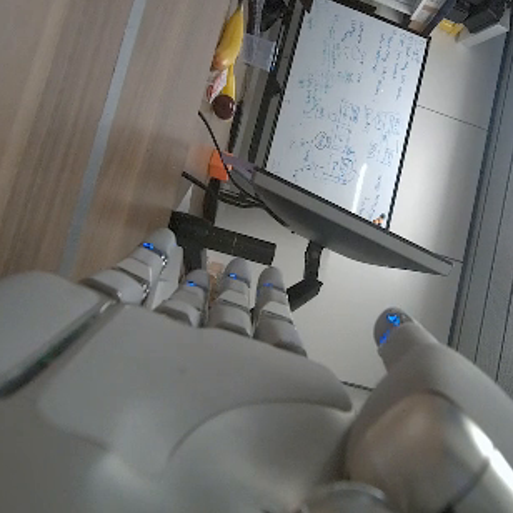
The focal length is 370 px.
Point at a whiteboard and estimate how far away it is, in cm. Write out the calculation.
Position in the image: (340, 132)
Edges: (283, 93), (408, 124)
Apparent size = sqrt((408 - 283)^2 + (124 - 93)^2) = 129 px
Physical size ≈ 72.7 cm
Depth = focal length * physical size / apparent size = 370 * 72.7 / 129 = 208.5 cm
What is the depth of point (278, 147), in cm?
201.3
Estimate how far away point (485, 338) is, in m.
2.04
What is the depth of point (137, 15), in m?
0.26
